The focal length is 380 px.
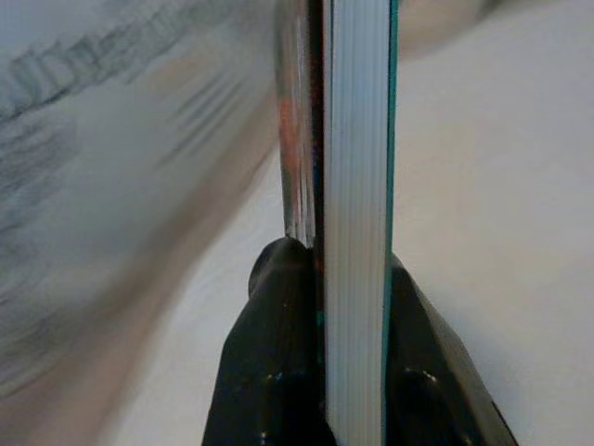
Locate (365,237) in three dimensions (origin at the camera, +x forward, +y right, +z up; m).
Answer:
(0.063, 0.011, -0.003)

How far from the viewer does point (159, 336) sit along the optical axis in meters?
0.39

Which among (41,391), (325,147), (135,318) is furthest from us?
(135,318)

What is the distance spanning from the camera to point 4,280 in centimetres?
32.3

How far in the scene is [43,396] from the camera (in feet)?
1.05

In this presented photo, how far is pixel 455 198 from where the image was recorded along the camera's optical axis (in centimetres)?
38.2

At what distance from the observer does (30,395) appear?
31.3 centimetres

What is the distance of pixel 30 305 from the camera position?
1.092ft

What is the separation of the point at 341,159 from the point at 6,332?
37.1 cm

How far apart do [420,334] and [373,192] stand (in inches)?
0.99

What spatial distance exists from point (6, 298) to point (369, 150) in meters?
0.38

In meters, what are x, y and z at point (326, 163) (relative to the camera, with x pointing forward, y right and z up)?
(0.061, 0.005, 0.009)

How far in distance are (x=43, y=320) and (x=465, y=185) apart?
0.43m

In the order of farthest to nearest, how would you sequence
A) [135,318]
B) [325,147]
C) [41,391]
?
[135,318]
[41,391]
[325,147]

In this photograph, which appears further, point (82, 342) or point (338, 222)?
point (82, 342)

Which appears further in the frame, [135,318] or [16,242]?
[135,318]

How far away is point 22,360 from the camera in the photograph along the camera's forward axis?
12.50 inches

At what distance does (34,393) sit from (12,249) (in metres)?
0.13

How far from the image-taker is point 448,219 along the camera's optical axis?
1.182 ft

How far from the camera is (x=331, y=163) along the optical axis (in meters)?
0.06

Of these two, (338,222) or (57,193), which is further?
(57,193)

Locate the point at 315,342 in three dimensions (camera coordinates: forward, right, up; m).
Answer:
(0.063, 0.003, -0.021)

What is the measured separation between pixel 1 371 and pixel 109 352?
0.09 metres
